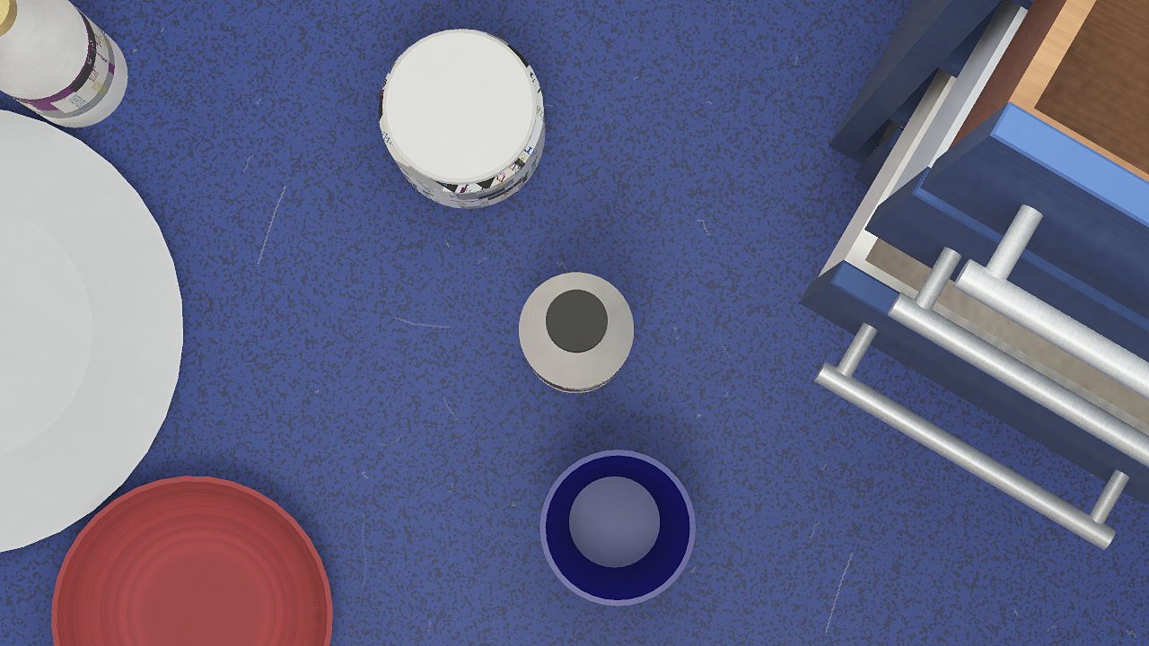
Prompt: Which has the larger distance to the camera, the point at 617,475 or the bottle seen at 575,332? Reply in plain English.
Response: The point at 617,475, it's more distant.

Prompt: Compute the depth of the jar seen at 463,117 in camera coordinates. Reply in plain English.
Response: Looks like 1.29 m.

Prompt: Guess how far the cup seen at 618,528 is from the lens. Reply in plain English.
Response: Looks like 1.39 m.

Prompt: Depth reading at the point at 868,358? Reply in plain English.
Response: Looks like 1.40 m.

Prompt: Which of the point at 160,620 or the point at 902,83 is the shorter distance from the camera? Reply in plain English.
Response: The point at 902,83, I think.

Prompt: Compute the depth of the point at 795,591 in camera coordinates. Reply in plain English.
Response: Around 1.39 m.

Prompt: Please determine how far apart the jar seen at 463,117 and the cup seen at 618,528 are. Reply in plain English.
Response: I get 0.26 m.

